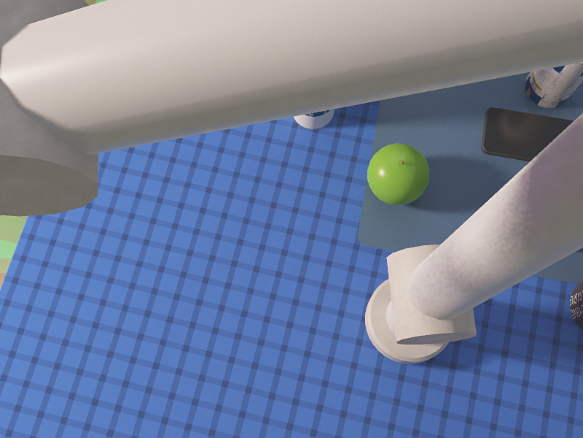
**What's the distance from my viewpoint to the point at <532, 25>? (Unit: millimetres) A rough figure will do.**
220

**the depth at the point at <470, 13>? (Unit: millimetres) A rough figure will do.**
223

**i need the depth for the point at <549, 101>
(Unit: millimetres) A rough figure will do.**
973

